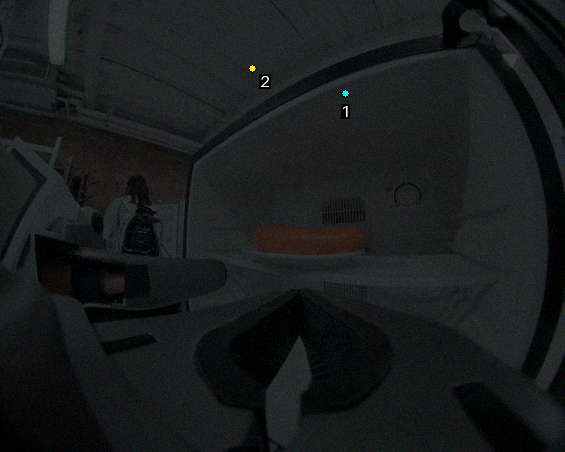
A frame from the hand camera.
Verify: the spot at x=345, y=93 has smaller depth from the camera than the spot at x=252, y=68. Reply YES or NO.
YES
